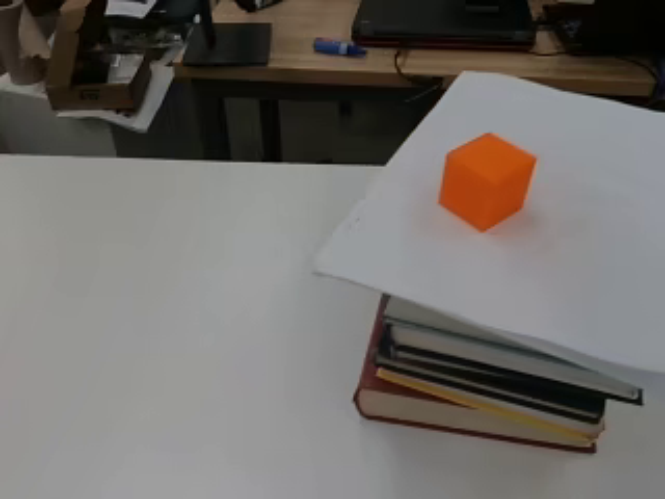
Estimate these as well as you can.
[request] the depth at the cube at [489, 171]? Give it in centimeters.
[reply] That's 38.5 centimeters.
[request] Determine the physical width of the cube at [489, 171]. Give it in centimeters.
[reply] My estimate is 5.8 centimeters.
